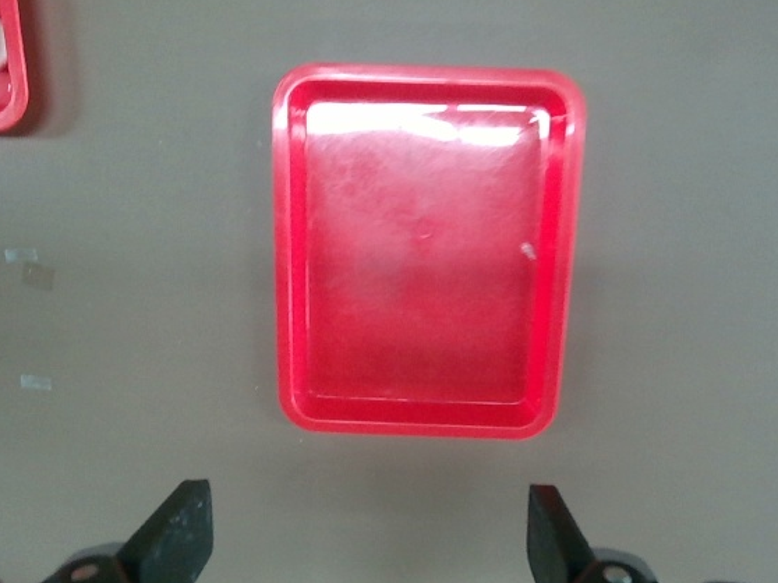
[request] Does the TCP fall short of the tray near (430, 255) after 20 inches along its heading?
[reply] no
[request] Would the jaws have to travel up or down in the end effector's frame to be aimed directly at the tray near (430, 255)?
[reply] up
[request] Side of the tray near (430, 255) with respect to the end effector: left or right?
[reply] right
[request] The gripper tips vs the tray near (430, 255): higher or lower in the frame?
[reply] lower
